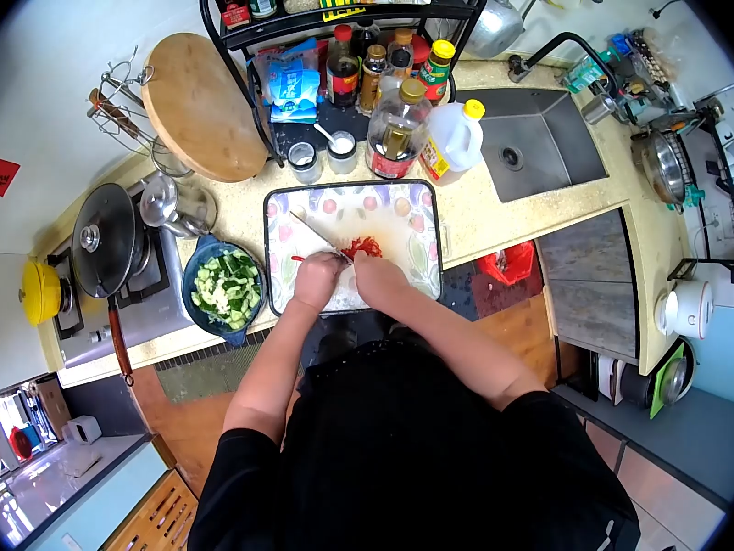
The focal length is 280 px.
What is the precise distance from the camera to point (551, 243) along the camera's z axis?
1377mm

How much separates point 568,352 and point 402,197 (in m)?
1.60

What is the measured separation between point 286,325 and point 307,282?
0.09 m

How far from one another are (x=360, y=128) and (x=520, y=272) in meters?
1.08

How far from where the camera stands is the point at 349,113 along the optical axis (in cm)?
59.6

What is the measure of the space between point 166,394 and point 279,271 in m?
1.50

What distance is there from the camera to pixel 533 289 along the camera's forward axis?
159.3cm

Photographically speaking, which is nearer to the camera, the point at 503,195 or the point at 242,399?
the point at 242,399

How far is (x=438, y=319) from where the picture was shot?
0.42 m

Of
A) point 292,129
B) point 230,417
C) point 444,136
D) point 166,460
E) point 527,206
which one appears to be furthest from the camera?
point 166,460

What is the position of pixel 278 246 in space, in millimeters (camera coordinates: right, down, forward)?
(-195, -65, 606)

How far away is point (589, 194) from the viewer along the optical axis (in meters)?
0.69

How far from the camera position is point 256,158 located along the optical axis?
474 millimetres

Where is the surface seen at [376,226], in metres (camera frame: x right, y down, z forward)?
(0.021, -0.108, 0.620)

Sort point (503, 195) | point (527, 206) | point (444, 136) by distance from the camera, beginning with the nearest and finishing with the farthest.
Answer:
point (444, 136) < point (527, 206) < point (503, 195)

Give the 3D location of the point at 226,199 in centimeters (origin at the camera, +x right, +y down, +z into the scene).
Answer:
(-34.3, -18.9, 61.6)

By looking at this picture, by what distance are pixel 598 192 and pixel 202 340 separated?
129.8cm

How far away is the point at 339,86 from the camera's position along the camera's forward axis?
0.50 meters

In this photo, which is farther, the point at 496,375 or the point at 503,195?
the point at 503,195

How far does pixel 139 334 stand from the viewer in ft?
1.94

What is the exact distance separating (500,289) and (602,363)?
0.81 m

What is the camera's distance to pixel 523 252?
129.7cm

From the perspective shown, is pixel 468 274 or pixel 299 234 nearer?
pixel 299 234
